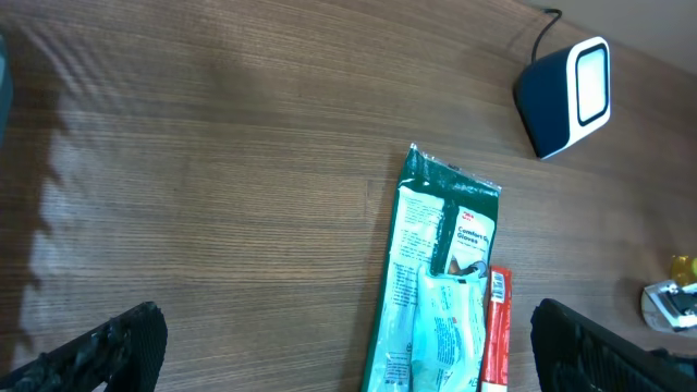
Prompt: Which one is less far from the gripper tips: the green packet located at (447, 200) or the barcode located at (497, 277)?
Response: green packet

